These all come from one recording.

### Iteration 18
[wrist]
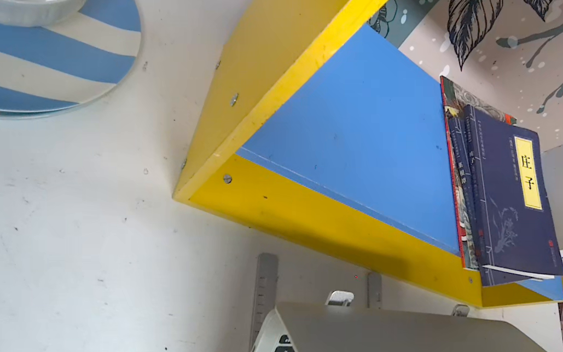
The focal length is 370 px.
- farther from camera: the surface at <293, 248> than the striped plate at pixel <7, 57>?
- Yes

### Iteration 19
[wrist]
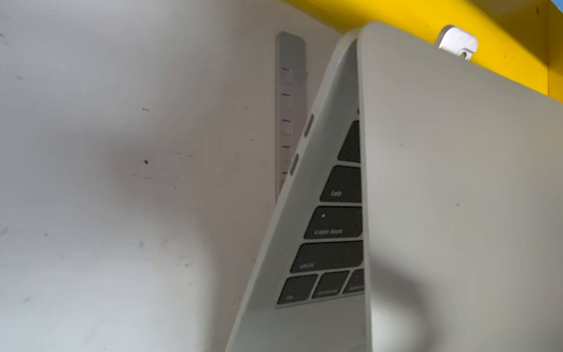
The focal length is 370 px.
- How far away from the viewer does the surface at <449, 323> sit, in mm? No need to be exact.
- 112 mm
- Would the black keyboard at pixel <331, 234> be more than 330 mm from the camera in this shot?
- No
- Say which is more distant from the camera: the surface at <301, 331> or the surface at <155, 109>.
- The surface at <155, 109>
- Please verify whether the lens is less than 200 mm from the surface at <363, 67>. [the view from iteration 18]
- No
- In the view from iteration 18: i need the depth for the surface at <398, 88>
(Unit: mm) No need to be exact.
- 396 mm
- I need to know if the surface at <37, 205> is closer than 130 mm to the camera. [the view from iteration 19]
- No
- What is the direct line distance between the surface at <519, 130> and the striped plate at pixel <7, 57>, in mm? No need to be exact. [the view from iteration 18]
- 545 mm
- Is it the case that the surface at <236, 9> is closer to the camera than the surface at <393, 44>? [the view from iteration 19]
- No
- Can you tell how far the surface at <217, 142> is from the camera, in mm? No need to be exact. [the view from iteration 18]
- 297 mm
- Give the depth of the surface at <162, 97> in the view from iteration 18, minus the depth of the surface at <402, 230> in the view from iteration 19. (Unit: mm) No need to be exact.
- 316 mm
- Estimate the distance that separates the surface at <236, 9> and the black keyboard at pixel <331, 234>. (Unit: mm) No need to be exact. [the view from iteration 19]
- 164 mm
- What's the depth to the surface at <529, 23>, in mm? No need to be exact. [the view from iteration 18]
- 594 mm
